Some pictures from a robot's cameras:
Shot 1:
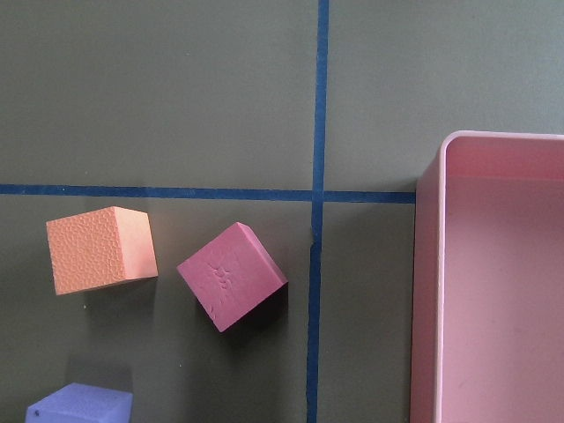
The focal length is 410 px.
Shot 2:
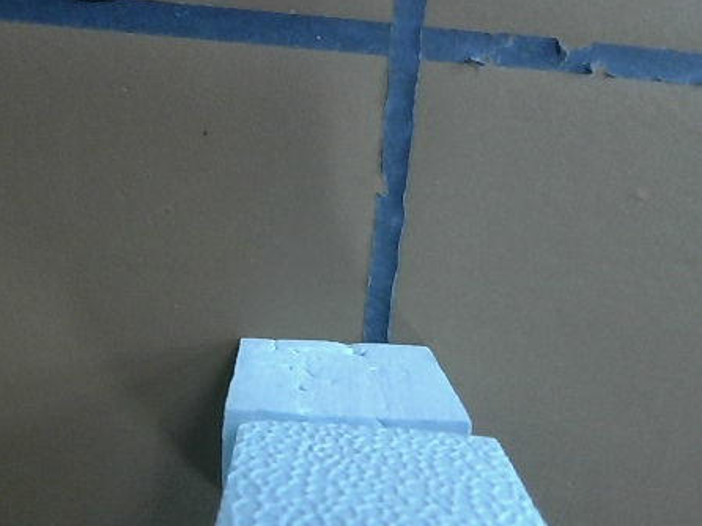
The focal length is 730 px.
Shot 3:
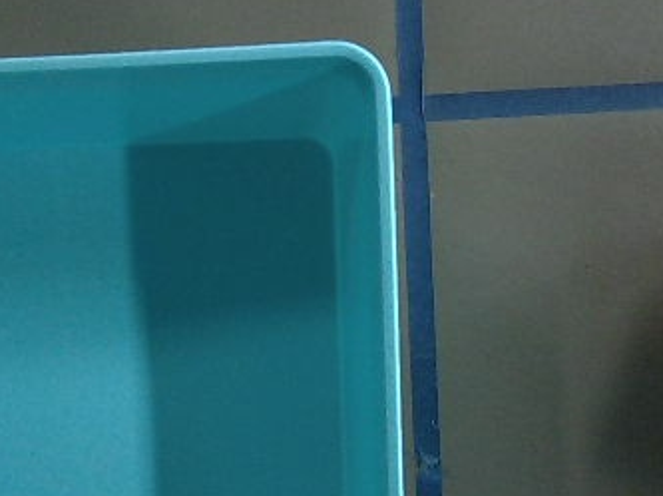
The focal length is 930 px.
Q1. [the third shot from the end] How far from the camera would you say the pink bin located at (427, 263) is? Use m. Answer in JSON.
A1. {"estimate_m": 0.297}

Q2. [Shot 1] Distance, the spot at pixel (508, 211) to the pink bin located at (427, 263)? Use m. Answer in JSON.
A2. {"estimate_m": 0.112}

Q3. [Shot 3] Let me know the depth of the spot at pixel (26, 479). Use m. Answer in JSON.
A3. {"estimate_m": 0.347}

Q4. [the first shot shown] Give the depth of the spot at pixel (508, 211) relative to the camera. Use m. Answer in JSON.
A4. {"estimate_m": 0.353}

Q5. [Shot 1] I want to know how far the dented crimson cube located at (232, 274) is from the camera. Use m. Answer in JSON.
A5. {"estimate_m": 0.313}

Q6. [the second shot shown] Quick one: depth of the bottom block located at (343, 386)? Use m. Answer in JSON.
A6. {"estimate_m": 0.197}

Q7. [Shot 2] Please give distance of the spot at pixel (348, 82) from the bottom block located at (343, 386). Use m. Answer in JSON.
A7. {"estimate_m": 0.091}

